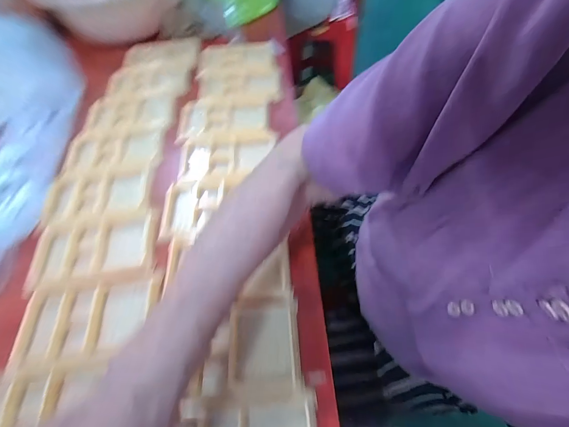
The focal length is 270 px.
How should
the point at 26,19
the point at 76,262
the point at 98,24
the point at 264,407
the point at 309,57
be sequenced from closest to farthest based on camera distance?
the point at 264,407 < the point at 76,262 < the point at 26,19 < the point at 98,24 < the point at 309,57

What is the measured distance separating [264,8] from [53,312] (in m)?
0.705

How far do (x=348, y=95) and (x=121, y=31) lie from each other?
0.564m

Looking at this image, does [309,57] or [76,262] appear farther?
[309,57]

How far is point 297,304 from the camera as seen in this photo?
0.894 ft

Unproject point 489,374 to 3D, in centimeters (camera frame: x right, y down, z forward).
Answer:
(17.7, 13.9, 23.1)

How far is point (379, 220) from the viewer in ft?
1.021

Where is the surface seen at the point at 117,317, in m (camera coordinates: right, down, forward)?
(-0.171, 0.107, 0.275)

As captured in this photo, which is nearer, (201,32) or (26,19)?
(26,19)

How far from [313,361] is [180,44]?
1.957 feet

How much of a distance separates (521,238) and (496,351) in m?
0.111

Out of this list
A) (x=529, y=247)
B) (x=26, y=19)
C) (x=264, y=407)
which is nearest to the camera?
(x=529, y=247)

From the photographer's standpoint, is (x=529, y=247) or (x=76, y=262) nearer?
(x=529, y=247)

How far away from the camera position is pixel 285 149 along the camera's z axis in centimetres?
23.4

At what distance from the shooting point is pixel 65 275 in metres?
0.299

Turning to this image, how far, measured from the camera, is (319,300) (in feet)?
0.903

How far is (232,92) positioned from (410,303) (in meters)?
0.404

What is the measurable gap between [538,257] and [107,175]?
0.460 metres

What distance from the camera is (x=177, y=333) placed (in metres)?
0.175

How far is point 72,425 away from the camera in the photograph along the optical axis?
0.170 meters

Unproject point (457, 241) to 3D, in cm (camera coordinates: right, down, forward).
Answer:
(13.7, 2.2, 21.3)

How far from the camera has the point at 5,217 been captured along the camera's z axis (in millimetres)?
337

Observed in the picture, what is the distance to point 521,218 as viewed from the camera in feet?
0.561
